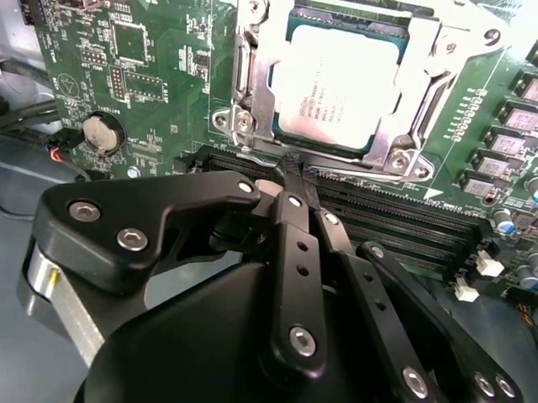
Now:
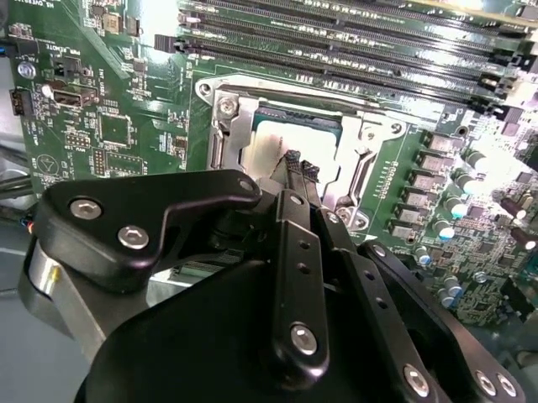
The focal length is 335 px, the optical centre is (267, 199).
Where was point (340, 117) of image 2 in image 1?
[407, 21]
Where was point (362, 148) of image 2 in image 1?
[436, 67]
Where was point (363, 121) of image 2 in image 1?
[442, 26]
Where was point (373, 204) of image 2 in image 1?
[443, 148]
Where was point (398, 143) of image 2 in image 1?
[492, 61]
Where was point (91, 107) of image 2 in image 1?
[102, 14]
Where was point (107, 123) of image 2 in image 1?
[121, 35]
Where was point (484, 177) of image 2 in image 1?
out of view
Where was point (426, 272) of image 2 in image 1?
[505, 242]
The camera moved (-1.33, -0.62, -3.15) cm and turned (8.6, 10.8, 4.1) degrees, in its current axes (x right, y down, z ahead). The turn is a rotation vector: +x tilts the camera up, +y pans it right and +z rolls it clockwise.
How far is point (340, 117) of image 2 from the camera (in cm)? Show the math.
Same point in image 1: (407, 21)
Lens distortion: small
Corrected for the turn = (407, 21) rotated by (-8.6, -10.8, -4.1) degrees = (321, 82)
Disparity in y = 82 - 117 = -35 px
Pixels from centre = 82 - 199 = -117 px
Depth = (focal length · move down - pixels from centre · move ahead) / disparity = (335 · (-0.62) - (-117) · (-3.15)) / (-35) = (-207.7 - 368.55) / (-35) = -576.25 / (-35) = 16.5 cm
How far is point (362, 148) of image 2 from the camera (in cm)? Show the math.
Same point in image 1: (436, 67)
Lens distortion: small
Corrected for the turn = (436, 67) rotated by (-8.6, -10.8, -4.1) degrees = (350, 121)
Disparity in y = 121 - 148 = -27 px
Pixels from centre = 121 - 199 = -78 px
Depth = (focal length · move down - pixels from centre · move ahead) / disparity = (335 · (-0.62) - (-78) · (-3.15)) / (-27) = (-207.7 - 245.7) / (-27) = -453.4 / (-27) = 16.8 cm
